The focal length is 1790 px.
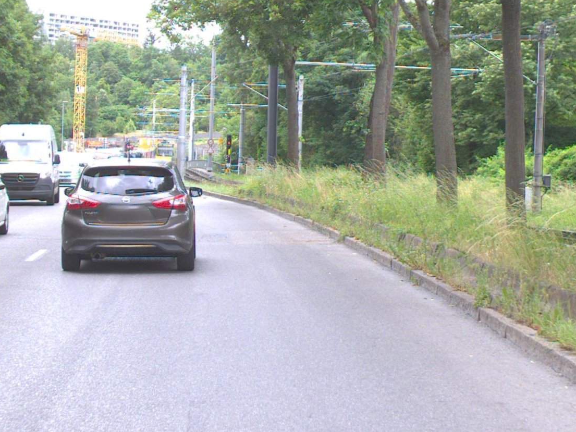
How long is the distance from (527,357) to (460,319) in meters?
3.06

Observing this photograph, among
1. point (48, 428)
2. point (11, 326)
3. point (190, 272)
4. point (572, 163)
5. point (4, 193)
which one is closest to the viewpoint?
point (48, 428)

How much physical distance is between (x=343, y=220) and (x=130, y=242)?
1437 centimetres

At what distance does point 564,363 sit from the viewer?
42.4 ft

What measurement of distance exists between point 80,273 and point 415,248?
489 cm

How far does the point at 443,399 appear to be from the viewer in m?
11.3

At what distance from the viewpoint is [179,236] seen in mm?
22739

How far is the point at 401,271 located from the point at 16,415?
13679mm

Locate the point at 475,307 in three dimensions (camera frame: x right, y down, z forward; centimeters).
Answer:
(187, 90, 1786)

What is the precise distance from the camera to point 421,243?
26671 millimetres

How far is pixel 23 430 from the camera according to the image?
10045 mm

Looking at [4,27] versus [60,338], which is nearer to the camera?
[60,338]

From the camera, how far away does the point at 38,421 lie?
10350 millimetres

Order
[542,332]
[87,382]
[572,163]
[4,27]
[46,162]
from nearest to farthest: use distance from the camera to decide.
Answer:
[87,382] < [542,332] < [46,162] < [4,27] < [572,163]

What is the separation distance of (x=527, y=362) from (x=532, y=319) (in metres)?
1.80

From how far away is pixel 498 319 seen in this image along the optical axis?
1623 cm

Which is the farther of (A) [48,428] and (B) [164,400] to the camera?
(B) [164,400]

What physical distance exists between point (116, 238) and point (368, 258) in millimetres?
5129

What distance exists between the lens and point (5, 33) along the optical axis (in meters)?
72.4

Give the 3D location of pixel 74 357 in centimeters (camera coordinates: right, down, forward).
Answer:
(-161, 106, 1351)

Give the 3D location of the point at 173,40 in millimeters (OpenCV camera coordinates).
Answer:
(-3953, -6030, 61644)

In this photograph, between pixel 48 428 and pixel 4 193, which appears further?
pixel 4 193

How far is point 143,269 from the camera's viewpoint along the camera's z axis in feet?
79.3
